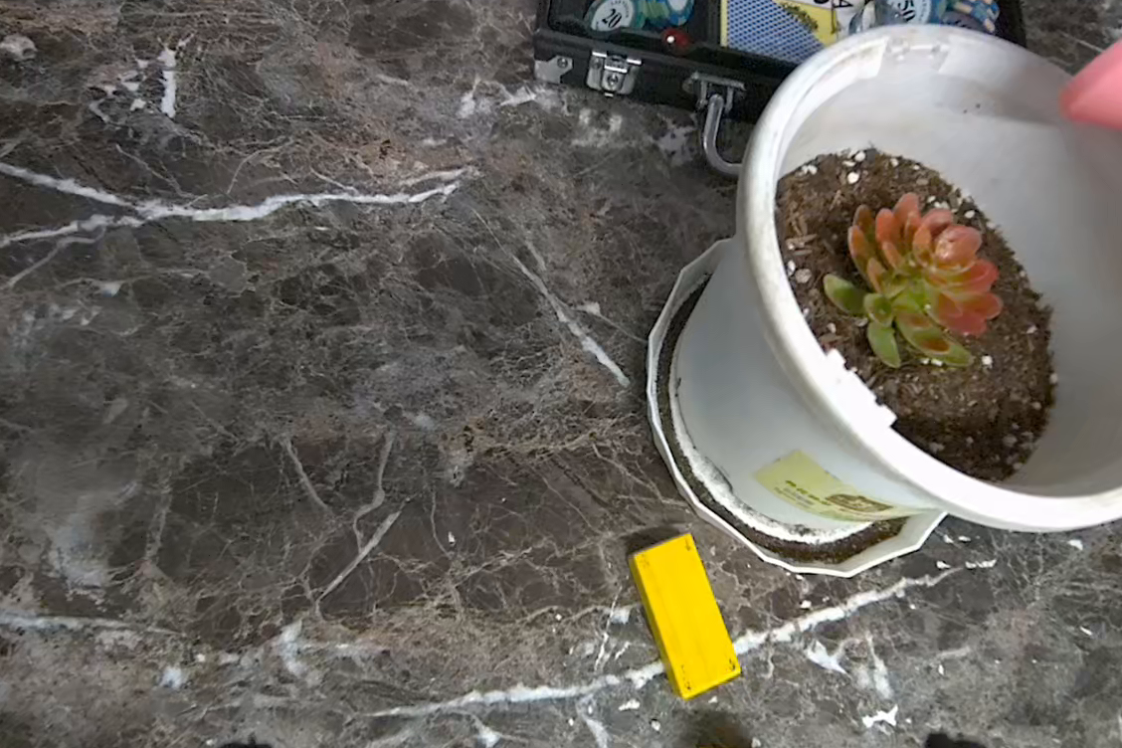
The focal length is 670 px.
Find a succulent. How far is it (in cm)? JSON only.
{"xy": [914, 253], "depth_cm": 23.8}
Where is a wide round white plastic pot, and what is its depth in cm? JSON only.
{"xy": [934, 95], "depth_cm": 25.2}
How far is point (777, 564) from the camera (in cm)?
30.7
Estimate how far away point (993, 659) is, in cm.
31.8
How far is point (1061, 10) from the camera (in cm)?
46.8
